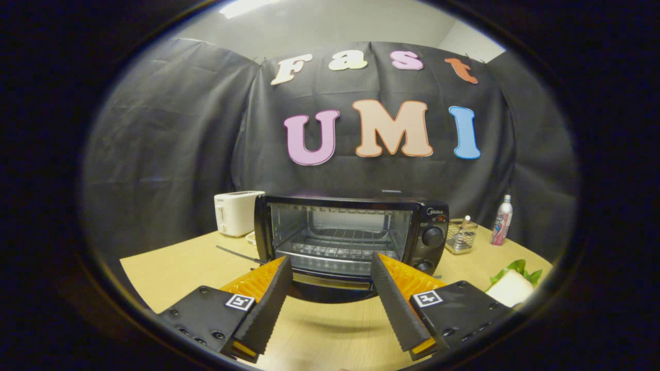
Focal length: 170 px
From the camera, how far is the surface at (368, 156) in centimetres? 72.0 centimetres
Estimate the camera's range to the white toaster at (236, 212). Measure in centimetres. 51.3 centimetres
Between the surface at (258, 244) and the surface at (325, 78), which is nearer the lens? the surface at (258, 244)
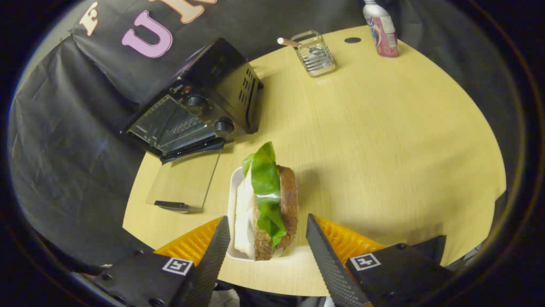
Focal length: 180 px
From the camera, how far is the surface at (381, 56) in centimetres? 30.7 centimetres
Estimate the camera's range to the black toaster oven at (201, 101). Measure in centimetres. 25.4 centimetres
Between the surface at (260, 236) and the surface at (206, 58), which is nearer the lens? the surface at (260, 236)
